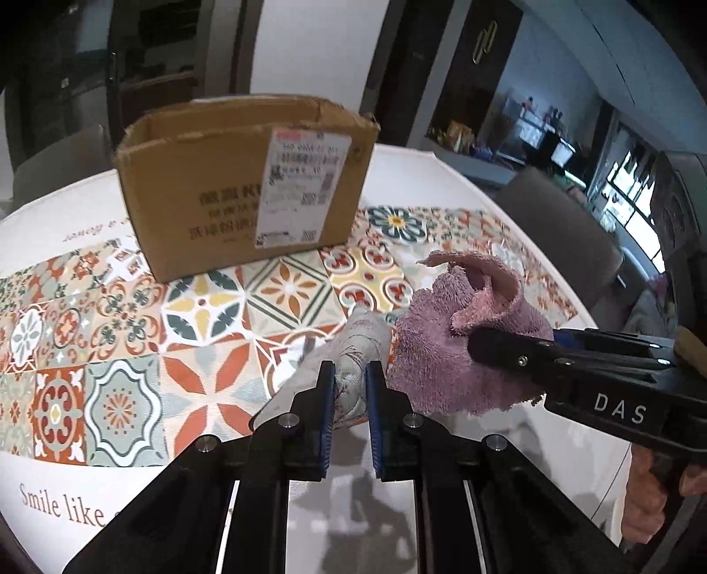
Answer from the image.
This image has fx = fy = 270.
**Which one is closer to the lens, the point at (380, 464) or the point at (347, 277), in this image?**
point at (380, 464)

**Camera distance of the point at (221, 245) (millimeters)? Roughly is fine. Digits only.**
239

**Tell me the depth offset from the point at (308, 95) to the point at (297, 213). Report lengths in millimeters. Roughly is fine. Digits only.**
-798

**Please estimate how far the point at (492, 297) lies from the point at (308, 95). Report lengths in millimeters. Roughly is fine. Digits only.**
1399

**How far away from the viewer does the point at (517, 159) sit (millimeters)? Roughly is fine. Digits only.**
2612

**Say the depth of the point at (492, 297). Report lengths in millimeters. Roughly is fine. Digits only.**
133

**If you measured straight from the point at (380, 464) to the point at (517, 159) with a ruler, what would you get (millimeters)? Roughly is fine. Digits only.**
3763

